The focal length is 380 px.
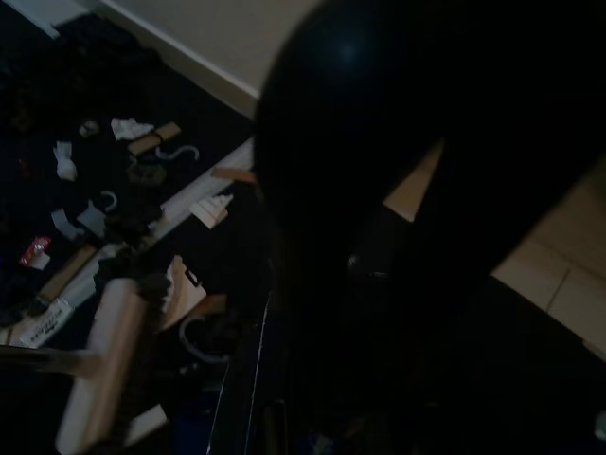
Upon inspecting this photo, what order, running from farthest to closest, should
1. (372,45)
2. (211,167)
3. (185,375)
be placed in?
(211,167) > (185,375) > (372,45)

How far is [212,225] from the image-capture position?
81.6 cm

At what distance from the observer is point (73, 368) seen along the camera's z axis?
1.249 feet

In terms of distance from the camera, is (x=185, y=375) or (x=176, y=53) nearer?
(x=185, y=375)

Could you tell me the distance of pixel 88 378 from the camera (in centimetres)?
39.6

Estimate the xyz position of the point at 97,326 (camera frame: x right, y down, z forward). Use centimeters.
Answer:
(-22.7, 11.1, 41.7)

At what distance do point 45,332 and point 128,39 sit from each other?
84.5 centimetres

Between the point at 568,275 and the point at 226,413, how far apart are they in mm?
920

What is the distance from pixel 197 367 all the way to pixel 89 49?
779mm

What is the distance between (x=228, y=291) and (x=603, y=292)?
0.754 meters

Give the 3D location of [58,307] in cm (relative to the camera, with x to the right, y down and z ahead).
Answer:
(-46.6, 15.5, 72.0)

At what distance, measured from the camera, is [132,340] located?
0.418m

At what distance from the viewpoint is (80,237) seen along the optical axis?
77.7 centimetres

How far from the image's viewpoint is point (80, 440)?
0.387m

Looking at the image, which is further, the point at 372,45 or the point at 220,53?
the point at 220,53

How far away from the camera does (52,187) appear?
2.823 feet

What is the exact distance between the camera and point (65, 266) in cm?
76.3

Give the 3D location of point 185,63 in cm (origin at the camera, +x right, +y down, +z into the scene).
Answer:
(-32.1, -44.1, 102.8)

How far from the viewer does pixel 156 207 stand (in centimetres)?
83.3

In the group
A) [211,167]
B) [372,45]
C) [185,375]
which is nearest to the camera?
[372,45]

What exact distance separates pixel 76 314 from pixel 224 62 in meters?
0.645

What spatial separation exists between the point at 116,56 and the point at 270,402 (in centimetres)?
118.2

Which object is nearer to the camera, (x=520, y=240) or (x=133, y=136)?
(x=520, y=240)
